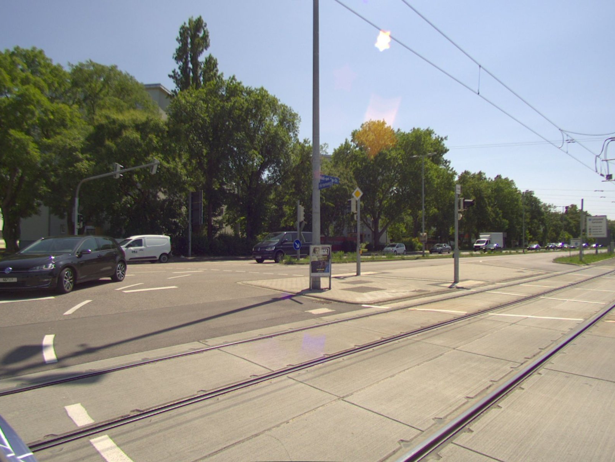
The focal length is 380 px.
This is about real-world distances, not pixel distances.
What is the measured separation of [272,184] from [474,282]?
92.5 ft

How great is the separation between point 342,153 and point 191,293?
157 ft

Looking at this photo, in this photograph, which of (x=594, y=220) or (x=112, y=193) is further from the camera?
(x=594, y=220)

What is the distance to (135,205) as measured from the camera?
1380 inches

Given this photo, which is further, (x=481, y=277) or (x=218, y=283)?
(x=481, y=277)

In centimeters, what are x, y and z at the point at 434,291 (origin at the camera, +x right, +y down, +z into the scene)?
(380, 175, 1153)

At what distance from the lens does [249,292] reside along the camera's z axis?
1056 cm

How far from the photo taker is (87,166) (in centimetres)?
2592

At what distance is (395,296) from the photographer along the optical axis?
34.0 feet

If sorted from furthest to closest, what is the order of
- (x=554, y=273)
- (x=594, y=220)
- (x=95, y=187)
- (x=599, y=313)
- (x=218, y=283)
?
(x=594, y=220), (x=95, y=187), (x=554, y=273), (x=218, y=283), (x=599, y=313)

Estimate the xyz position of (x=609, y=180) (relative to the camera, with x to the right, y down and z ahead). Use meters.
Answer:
(21.33, -3.48, 27.62)

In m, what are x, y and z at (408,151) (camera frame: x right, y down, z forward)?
(14.73, -11.34, 56.42)

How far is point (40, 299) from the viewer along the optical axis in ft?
28.0

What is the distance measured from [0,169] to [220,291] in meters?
31.2

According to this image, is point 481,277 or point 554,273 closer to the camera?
point 481,277

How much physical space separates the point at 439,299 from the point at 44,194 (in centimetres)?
3245

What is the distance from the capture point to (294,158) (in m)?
37.1

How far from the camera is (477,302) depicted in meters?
9.67

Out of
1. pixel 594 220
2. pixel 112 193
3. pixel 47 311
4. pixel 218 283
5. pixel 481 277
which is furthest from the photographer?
pixel 594 220

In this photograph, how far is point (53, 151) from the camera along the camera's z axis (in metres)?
28.7

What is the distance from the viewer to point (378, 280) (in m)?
14.0

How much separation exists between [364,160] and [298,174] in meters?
14.8

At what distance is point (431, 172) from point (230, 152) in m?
34.3
